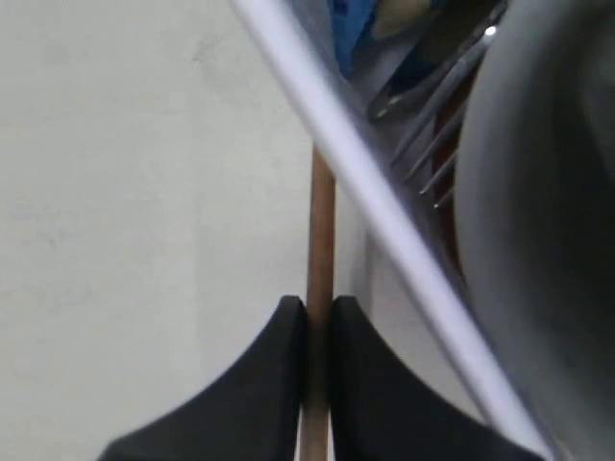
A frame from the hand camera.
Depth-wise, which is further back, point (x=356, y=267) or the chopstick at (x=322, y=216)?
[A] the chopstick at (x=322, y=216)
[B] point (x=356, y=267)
[B] point (x=356, y=267)
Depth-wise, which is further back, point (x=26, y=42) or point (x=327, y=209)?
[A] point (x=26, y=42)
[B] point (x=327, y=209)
[A] point (x=26, y=42)
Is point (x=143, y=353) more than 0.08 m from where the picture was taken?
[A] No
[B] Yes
[B] Yes
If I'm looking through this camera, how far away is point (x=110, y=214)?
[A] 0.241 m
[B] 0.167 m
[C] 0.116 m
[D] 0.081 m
[B] 0.167 m
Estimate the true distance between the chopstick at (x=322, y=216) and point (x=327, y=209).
0.002 m
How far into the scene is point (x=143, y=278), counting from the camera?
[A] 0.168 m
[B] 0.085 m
[A] 0.168 m
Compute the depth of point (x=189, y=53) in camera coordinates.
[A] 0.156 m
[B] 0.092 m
[A] 0.156 m
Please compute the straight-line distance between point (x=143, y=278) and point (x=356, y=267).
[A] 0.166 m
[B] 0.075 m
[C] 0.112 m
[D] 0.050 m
[B] 0.075 m
